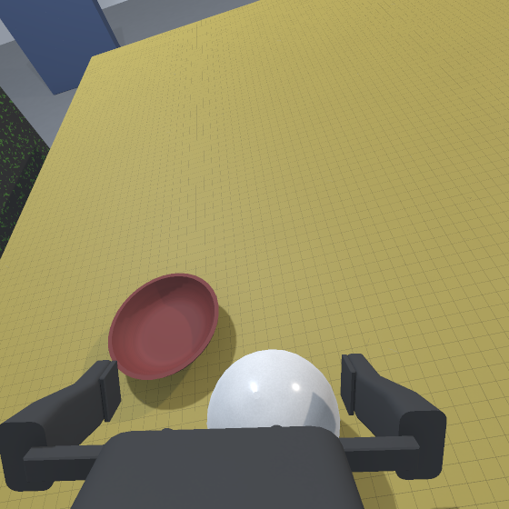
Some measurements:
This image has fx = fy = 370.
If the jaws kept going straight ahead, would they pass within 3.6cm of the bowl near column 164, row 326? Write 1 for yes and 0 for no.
0
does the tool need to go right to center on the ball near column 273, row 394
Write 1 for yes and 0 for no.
1
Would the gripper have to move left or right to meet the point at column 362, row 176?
right
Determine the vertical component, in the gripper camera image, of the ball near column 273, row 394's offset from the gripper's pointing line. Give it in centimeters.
0.5 down
